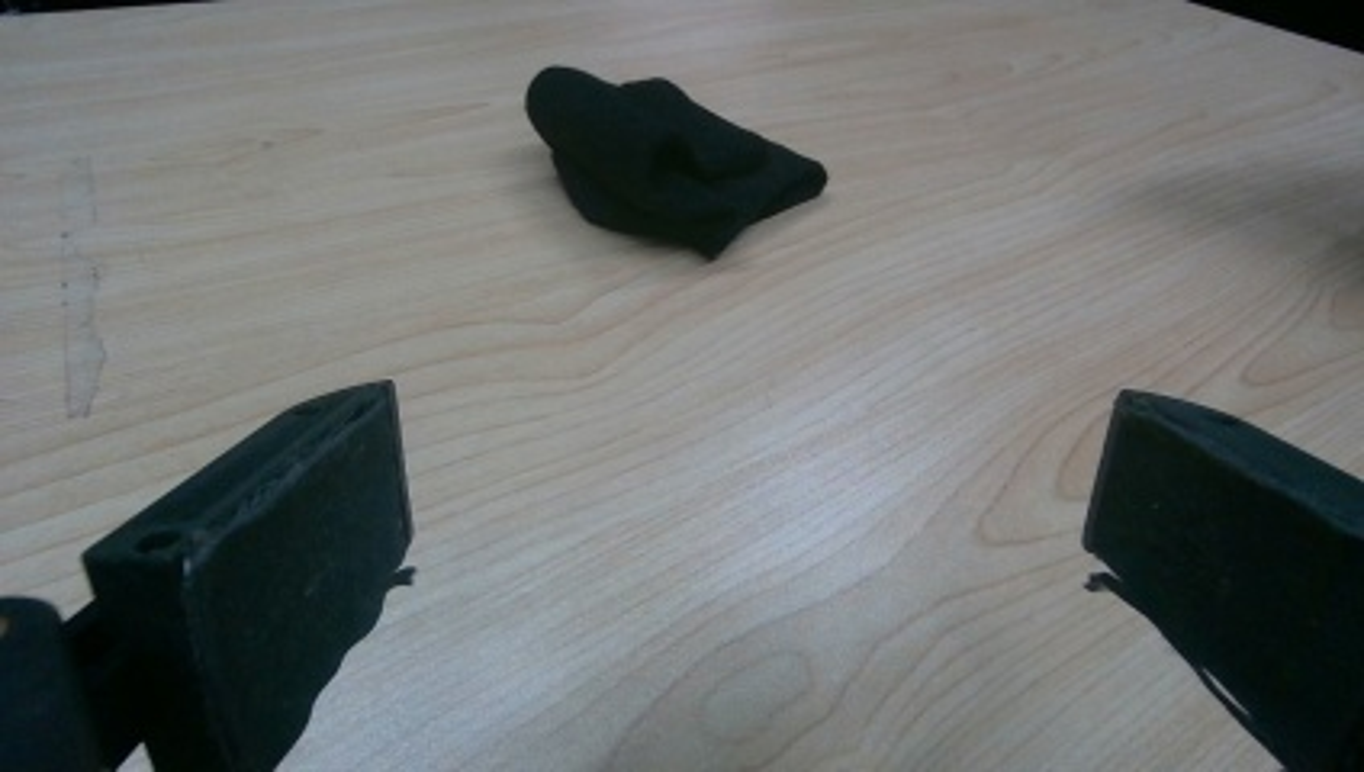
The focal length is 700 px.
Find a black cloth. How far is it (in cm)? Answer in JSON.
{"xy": [670, 175], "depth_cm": 23.1}
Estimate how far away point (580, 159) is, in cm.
24.1
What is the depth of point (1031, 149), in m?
0.32
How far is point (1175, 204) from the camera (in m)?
0.29
